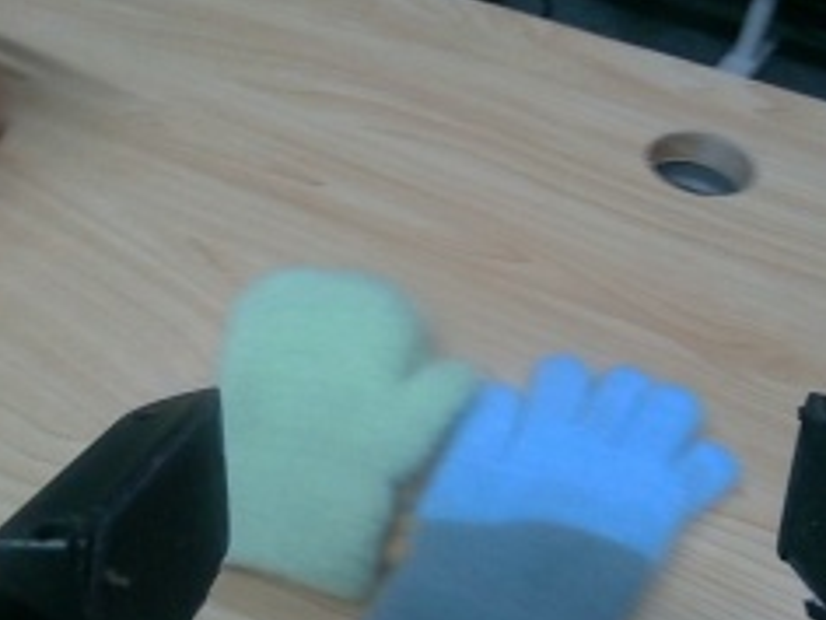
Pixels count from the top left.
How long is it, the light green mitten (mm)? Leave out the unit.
102
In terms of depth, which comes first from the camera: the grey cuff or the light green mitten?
grey cuff
